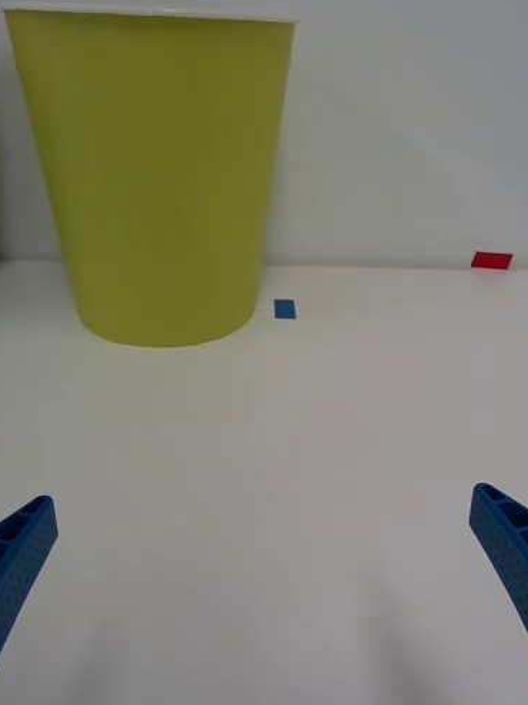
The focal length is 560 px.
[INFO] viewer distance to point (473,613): 0.25 metres
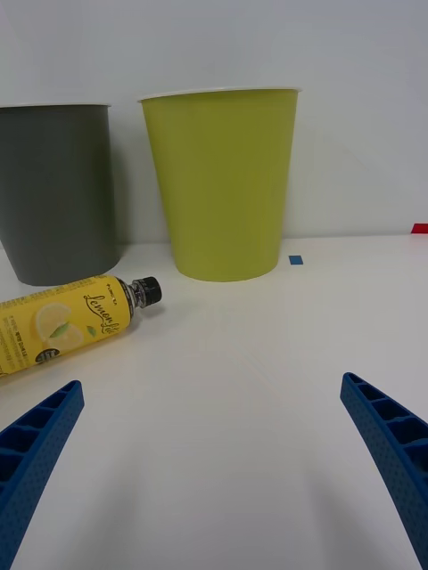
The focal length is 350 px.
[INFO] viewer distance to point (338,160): 0.57 metres
